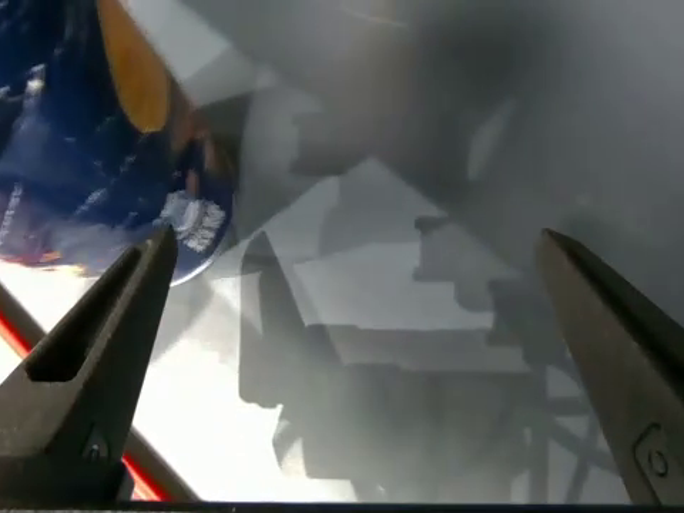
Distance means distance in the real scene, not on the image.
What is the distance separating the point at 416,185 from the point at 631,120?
0.091 m

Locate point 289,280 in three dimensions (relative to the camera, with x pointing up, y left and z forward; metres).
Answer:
(-0.009, 0.020, 0.176)

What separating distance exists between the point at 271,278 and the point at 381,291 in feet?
0.137

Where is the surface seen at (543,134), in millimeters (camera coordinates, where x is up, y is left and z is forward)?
(49, -80, 188)

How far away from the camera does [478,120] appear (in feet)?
0.621

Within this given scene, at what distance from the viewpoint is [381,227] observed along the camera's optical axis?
180 millimetres

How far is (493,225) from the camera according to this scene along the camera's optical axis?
0.592 ft

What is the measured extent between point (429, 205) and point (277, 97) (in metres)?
0.077

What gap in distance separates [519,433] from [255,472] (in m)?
0.093

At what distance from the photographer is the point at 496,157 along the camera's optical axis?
0.186 metres

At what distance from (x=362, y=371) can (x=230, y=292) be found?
0.057 m

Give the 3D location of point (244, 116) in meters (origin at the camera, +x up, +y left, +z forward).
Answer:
(0.058, 0.040, 0.190)

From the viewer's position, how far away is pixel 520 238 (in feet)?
0.587

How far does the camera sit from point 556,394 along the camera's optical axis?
0.166 m

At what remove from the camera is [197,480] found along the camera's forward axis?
0.164 meters

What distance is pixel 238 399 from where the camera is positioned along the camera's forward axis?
0.552 ft

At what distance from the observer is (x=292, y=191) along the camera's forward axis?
183mm

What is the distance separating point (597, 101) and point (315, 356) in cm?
15.2
